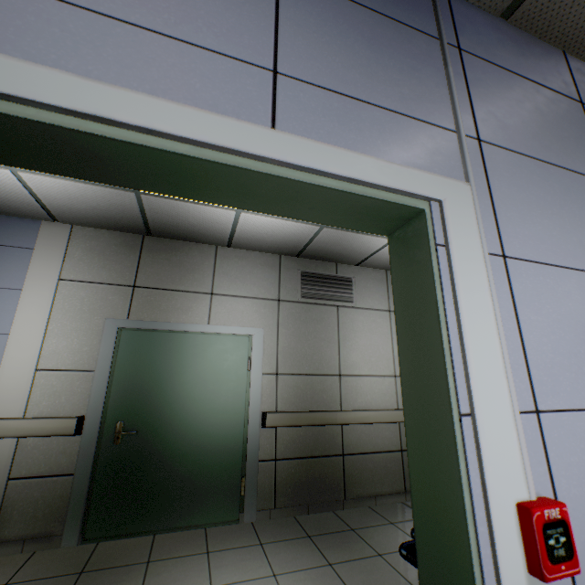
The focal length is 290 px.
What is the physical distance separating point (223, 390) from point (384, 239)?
9.12 ft

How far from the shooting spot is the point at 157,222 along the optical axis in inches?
136

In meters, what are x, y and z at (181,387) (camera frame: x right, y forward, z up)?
(-1.30, 3.43, -1.11)

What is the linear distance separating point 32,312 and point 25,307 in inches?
3.4

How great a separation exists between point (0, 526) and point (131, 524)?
1094 mm

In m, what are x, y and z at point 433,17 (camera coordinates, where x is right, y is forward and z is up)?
(0.61, 1.27, 1.19)

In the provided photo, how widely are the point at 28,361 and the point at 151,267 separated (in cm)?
155

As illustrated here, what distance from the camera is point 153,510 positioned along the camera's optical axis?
9.98 ft

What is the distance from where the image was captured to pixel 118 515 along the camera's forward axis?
9.66ft

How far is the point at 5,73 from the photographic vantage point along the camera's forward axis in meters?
0.62

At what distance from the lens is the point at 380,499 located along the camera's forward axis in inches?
150

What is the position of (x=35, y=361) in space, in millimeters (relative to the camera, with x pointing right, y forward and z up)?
(-2685, 3053, -720)

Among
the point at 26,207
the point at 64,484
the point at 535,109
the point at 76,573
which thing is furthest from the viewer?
the point at 26,207

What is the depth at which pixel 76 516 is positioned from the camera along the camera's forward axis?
9.30ft

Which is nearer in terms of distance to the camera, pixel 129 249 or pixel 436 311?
pixel 436 311

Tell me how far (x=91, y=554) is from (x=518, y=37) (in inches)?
191

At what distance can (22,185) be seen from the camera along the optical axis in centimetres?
280

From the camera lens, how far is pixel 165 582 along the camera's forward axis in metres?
2.29

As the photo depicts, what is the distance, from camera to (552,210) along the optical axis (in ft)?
3.81

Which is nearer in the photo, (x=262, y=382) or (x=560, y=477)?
(x=560, y=477)

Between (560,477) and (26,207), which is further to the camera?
(26,207)

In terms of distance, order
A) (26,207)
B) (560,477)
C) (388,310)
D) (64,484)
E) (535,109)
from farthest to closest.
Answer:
(388,310), (26,207), (64,484), (535,109), (560,477)

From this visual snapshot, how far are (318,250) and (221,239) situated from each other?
1340 millimetres
